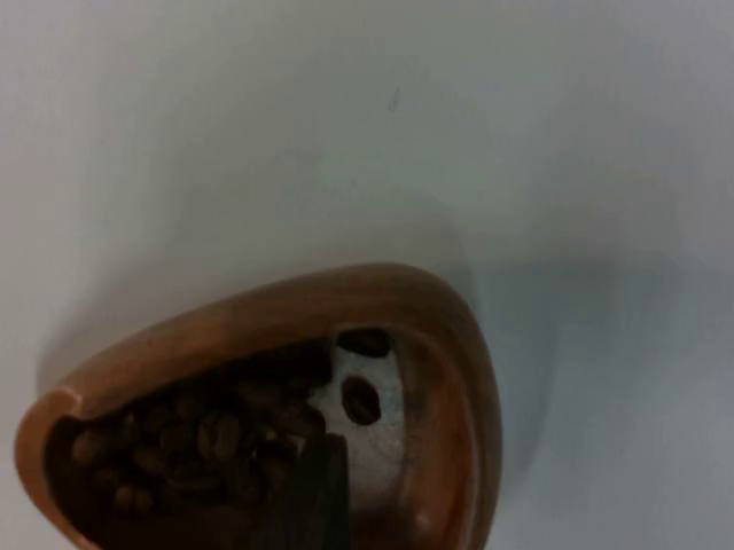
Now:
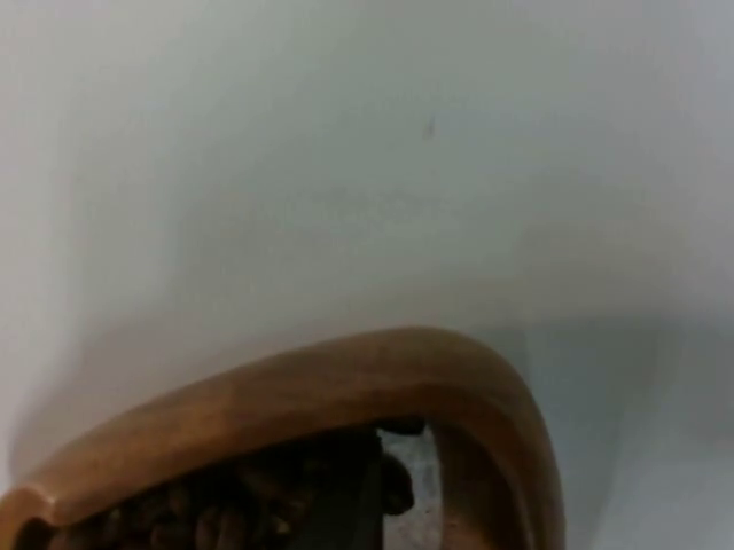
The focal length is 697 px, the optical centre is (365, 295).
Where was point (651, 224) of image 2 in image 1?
[577, 183]
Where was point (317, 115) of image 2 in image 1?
[303, 90]
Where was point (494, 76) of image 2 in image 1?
[448, 60]
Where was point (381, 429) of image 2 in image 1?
[355, 353]
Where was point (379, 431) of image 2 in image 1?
[353, 355]
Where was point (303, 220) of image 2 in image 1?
[291, 177]
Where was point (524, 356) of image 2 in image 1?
[473, 293]
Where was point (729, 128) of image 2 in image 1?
[639, 105]
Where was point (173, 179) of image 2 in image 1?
[185, 142]
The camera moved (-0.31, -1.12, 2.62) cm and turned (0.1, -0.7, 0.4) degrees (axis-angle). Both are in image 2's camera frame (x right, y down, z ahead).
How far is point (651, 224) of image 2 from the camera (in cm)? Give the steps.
In image 1: (577, 183)
Lens distortion: small
Without the rotation = (577, 183) rotated by (-0.1, 0.7, -0.4) degrees = (585, 182)
Parallax in x = 585 - 651 = -66 px
Pixels from centre = 585 - 365 = 220 px
Depth = (focal length * move right - pixels from centre * move ahead) / parallax = (697 * (-0.31) - 220 * 2.62) / (-66) = (-216.07 - 576.4) / (-66) = -792.47 / (-66) = 12.0 cm
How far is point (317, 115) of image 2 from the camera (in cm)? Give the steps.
In image 1: (303, 90)
Lens distortion: small
Without the rotation = (303, 90) rotated by (-0.1, 0.7, -0.4) degrees = (310, 92)
Parallax in y = 92 - 115 = -23 px
Pixels from centre = 92 - 295 = -203 px
Depth = (focal length * move down - pixels from centre * move ahead) / parallax = (697 * (-1.12) - (-203) * 2.62) / (-23) = (-780.64 - (-531.86)) / (-23) = -248.78 / (-23) = 10.8 cm
